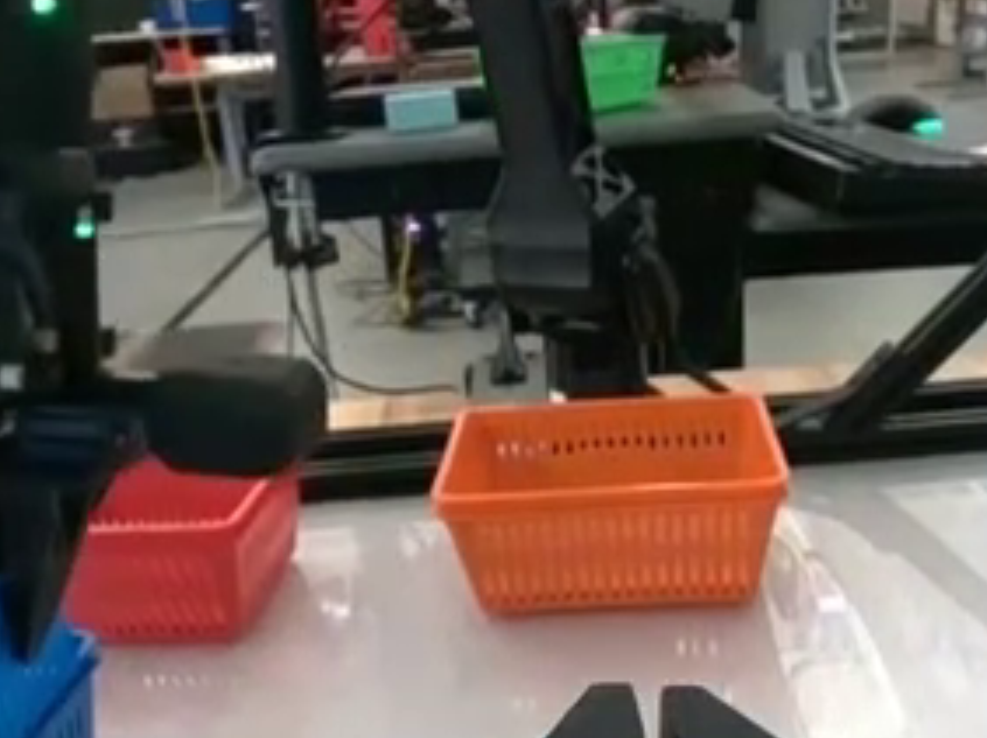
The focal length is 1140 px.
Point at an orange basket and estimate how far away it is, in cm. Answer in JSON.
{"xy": [610, 501], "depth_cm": 47.9}
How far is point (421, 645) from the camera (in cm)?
50.0
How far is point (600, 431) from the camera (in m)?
0.57
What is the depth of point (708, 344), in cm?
100.2
